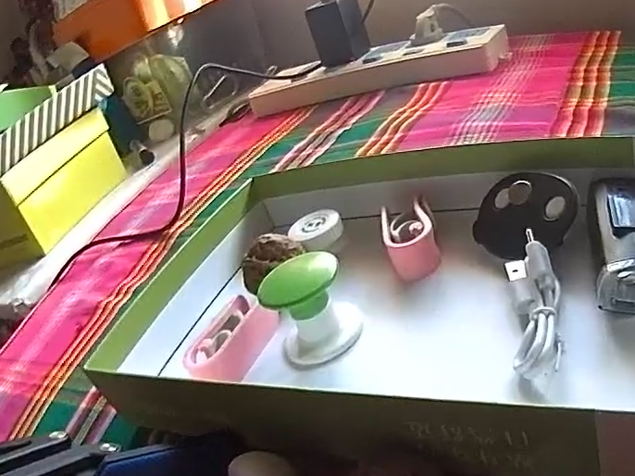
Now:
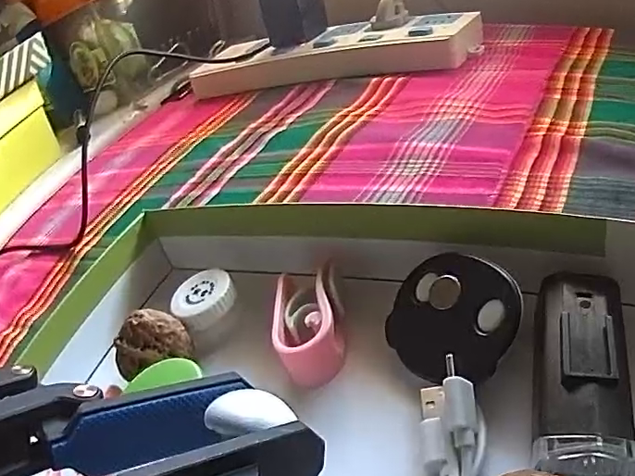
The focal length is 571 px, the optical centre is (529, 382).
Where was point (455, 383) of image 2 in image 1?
[535, 247]
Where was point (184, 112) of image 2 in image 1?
[247, 128]
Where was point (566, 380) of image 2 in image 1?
[617, 231]
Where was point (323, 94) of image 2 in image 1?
[377, 101]
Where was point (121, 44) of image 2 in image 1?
[176, 76]
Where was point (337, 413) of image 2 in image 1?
[439, 290]
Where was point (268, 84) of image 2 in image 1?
[324, 99]
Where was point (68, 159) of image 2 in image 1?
[137, 176]
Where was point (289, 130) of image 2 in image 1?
[354, 127]
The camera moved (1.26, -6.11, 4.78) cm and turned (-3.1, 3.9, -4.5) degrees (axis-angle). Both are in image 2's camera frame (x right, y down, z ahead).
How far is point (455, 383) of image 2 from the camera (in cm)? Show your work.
Match in image 1: (535, 247)
Lens distortion: small
Corrected for the turn = (535, 247) rotated by (3.1, -3.9, 4.5) degrees = (508, 213)
Disparity in y = 213 - 383 = -170 px
Pixels from centre = 213 - 382 = -169 px
Depth = (focal length × move down - pixels from centre × move ahead) / disparity = (571 × (-6.11) - (-169) × 4.78) / (-170) = (-3488.81 - (-807.82)) / (-170) = -2680.99 / (-170) = 15.8 cm
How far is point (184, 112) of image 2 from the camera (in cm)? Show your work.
Match in image 1: (247, 128)
Lens distortion: too large to triangulate
Depth by eye ≈ 38.3 cm
